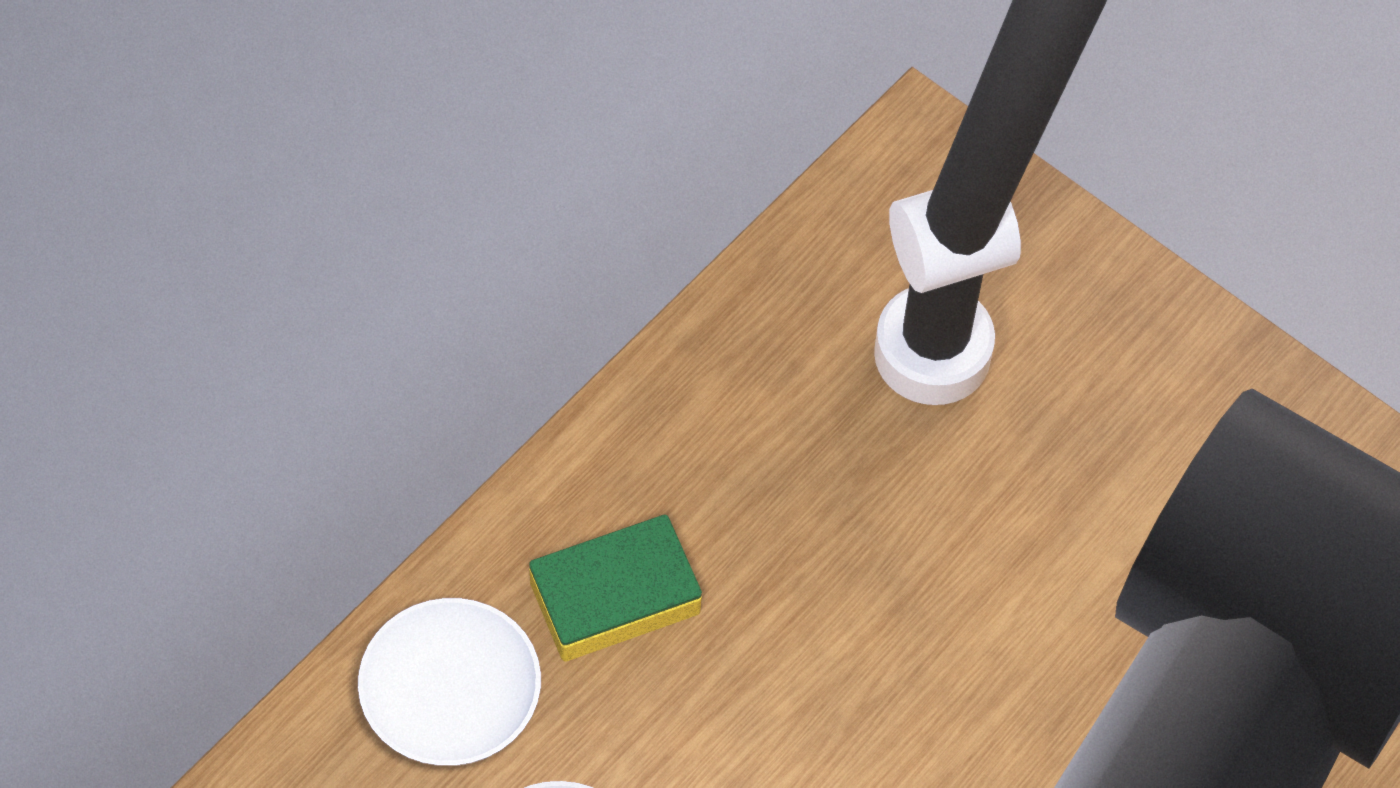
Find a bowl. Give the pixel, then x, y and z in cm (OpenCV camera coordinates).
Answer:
(449, 682), at (-16.0, 18.4, 204.4)

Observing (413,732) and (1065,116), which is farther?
(1065,116)

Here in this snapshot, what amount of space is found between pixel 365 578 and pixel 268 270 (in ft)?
1.100

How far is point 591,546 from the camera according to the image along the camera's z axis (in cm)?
206.3

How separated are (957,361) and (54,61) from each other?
1292 mm

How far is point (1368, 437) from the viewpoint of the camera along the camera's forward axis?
2154 mm

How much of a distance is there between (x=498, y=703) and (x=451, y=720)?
0.032m

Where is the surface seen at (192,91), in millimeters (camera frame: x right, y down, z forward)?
(-489, -292, 3093)

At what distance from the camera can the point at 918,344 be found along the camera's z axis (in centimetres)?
212.5

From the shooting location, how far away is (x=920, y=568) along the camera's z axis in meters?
2.097

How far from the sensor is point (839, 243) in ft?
7.274

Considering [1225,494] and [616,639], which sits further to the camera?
[616,639]

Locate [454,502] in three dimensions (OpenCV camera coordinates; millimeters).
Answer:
(-221, 98, 2885)

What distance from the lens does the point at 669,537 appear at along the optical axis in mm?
2068

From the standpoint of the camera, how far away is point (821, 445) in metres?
2.140

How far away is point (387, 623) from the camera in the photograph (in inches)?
80.09
